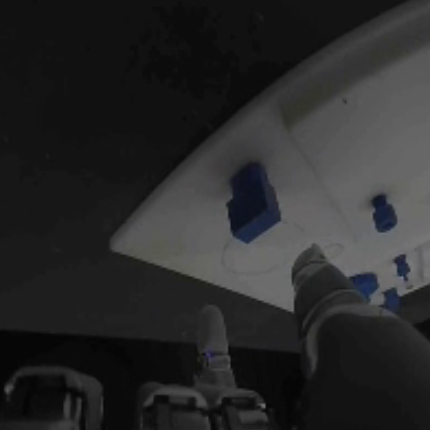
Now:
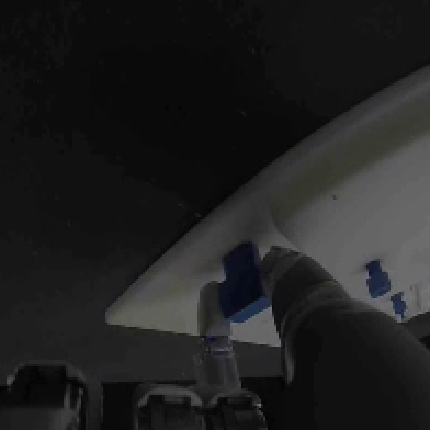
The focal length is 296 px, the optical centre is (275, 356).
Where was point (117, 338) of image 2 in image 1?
[119, 277]
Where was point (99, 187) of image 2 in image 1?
[116, 89]
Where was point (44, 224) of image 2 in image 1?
[58, 128]
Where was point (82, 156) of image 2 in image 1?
[103, 54]
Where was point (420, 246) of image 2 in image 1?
[424, 187]
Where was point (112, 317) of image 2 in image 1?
[117, 243]
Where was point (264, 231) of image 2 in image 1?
[274, 151]
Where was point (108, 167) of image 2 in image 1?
[127, 68]
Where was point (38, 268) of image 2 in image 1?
[46, 180]
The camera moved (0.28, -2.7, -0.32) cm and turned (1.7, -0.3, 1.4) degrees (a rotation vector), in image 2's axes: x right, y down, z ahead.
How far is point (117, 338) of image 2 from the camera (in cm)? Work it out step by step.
In image 1: (119, 277)
Lens distortion: too large to triangulate
Estimated depth ~ 19.9 cm
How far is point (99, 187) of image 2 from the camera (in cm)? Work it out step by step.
In image 1: (116, 89)
Lens distortion: too large to triangulate
Estimated depth ~ 9.1 cm
